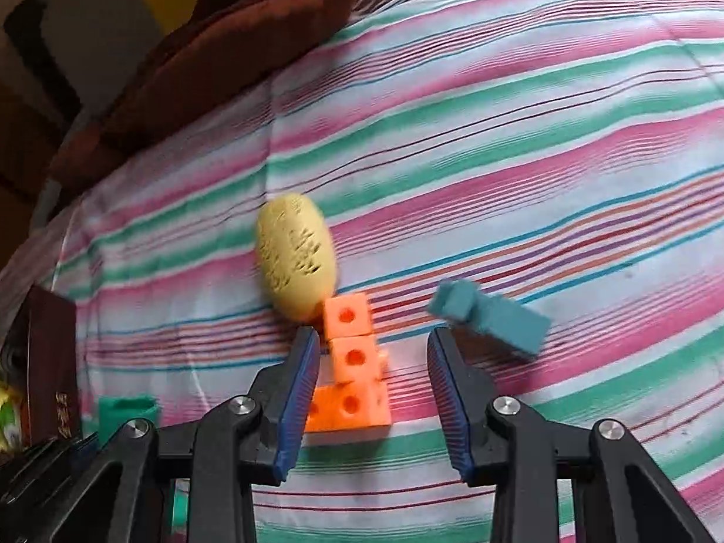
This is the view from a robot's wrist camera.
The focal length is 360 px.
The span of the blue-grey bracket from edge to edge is 16 mm.
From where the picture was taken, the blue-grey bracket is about 125 mm away.
